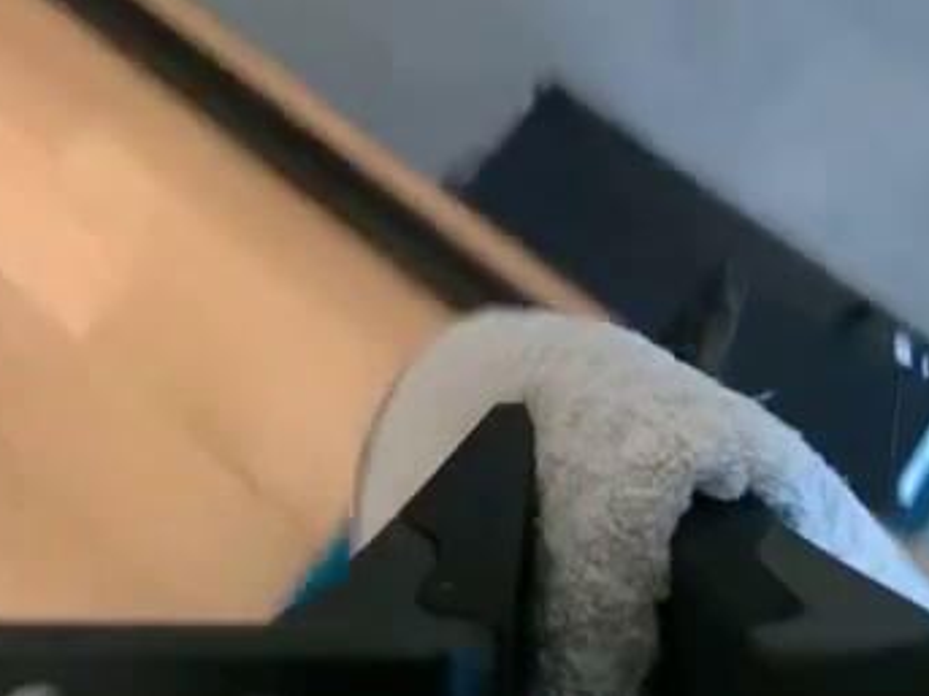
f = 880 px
Q1. How far are the tips of the gripper jaws from the light grey towel at (651, 434)? A rough figure will do.
A1. approximately 1 inch

